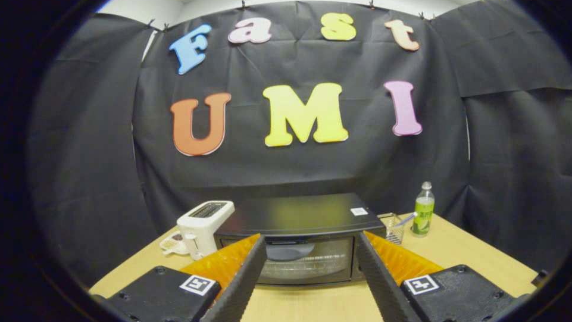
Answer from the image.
If you measured from the camera, would the spot at pixel (332, 49) or the white pop-up toaster at pixel (202, 227) be closer?
[A] the spot at pixel (332, 49)
[B] the white pop-up toaster at pixel (202, 227)
B
If you measured from the camera, would the small white dish at pixel (171, 244) or the black toaster oven at pixel (301, 215) be closer?
[A] the small white dish
[B] the black toaster oven
B
If you measured from the camera, would the green-labelled bottle at pixel (422, 210) or the spot at pixel (300, 241) be closer?
[A] the spot at pixel (300, 241)
[B] the green-labelled bottle at pixel (422, 210)
A
If you measured from the camera, would the spot at pixel (393, 160) or the spot at pixel (335, 300) be closer?
[A] the spot at pixel (335, 300)
[B] the spot at pixel (393, 160)
A
